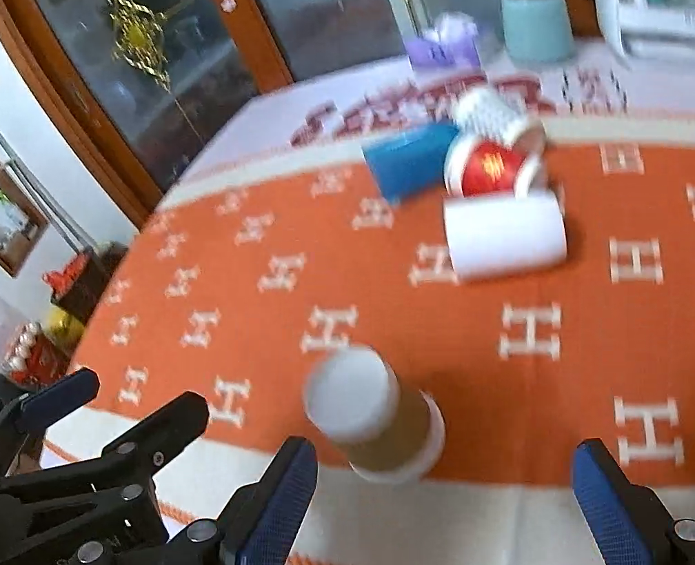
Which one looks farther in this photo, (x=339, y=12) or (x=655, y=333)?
(x=339, y=12)

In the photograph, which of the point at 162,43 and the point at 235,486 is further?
the point at 162,43

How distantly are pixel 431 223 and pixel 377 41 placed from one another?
2.119ft

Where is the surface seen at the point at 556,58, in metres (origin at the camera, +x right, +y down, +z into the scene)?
(0.322, -0.392, 0.581)

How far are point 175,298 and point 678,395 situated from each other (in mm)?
577

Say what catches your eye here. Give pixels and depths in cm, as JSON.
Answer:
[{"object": "blue cup", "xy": [407, 159], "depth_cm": 43.9}, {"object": "dotted white cup", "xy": [492, 116], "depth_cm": 42.2}, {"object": "red cup", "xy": [492, 165], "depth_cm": 36.7}]

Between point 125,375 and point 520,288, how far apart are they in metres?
0.492

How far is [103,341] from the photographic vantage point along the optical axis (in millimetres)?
586

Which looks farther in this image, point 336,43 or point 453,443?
point 336,43

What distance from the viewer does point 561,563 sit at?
0.641ft

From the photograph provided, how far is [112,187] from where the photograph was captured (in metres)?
1.390

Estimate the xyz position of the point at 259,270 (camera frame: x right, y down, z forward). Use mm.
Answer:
(-106, -15, 502)

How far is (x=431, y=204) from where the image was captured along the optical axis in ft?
1.484

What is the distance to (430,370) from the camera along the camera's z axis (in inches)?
12.83

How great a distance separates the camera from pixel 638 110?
0.437 metres

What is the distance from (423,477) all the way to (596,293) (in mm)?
204

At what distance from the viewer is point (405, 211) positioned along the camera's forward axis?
0.463 metres

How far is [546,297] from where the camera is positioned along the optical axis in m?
0.322
